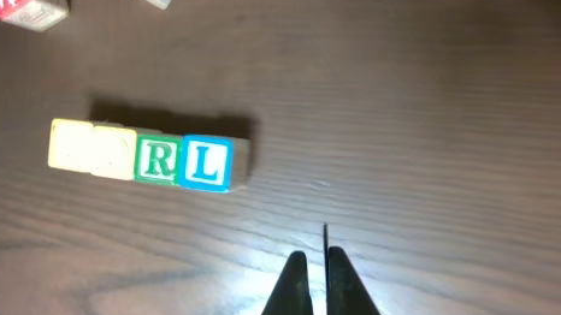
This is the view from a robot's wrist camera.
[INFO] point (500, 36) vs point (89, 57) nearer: point (500, 36)
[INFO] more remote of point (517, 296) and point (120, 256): point (120, 256)
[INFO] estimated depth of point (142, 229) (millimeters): 271
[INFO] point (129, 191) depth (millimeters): 272
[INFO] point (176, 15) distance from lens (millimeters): 258
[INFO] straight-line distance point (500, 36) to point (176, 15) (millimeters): 200
